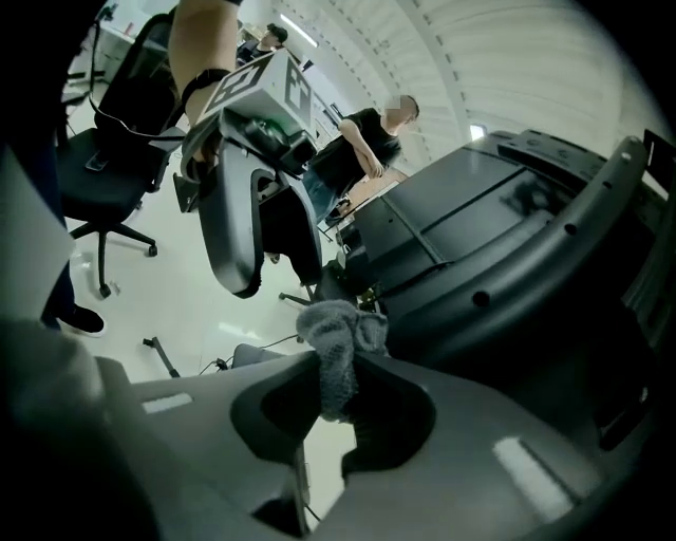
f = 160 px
**Question:** Which of the spot at 323,125 and the grey cloth seen at 339,339 is at the greater distance from the camera?
**Answer:** spot at 323,125

**Question:** camera distance: the spot at 196,310 less than the spot at 396,297? (Y/N)
**Answer:** N

**Question:** Estimate the camera's range to the spot at 218,355. (in metres) No need to be exact. Leave out the unit.
**Answer:** 0.75

**Question:** Is the spot at 331,135 in excess of 2 meters from the lens? (Y/N)
**Answer:** Y

**Question:** For this image, determine the depth of the spot at 192,263. (in metres) No need to be exact. Leave out the unit.
**Answer:** 0.87

